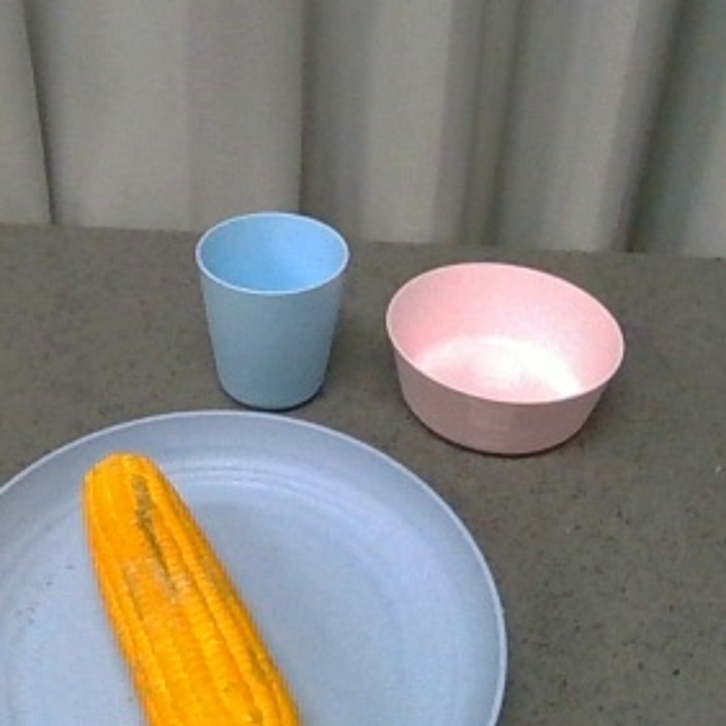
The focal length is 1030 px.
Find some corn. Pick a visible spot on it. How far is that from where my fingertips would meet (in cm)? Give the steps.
Where the fingertips would meet: at (318, 469), depth ≈ 10.0 cm
Corn: at (217, 701), depth ≈ 33.6 cm
Forward = object depth - fingertip depth = 33.6 - 10.0 = 23.6 cm
Right of the fingertips ≈ -1.5 cm
Down from the fingertips ≈ 13.0 cm
Straight-line distance = √(forward² + right² + down²) = √(23.6² + (-1.5)² + 13.0²) = 27.0 cm
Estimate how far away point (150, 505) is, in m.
0.41
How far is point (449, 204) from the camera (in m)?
0.68
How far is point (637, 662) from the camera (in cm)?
40.7
